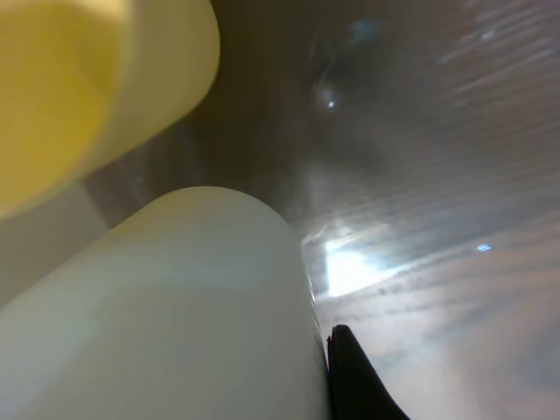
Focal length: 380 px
In the real scene, the spot at x=295, y=95 and the spot at x=216, y=177 are separated by 4.5cm, point to point.
From where the picture was taken, the spot at x=216, y=177 is about 15.5cm away.
In camera coordinates, the spot at x=516, y=42 has a depth of 12.7cm.
The spot at x=243, y=51 lies at a distance from the spot at x=525, y=118 of about 10.8cm.
The image puts the spot at x=525, y=118 at a depth of 13.4cm.
The spot at x=243, y=51 has a depth from the camera of 13.9cm.
The depth of the spot at x=295, y=95 is 14.2cm.
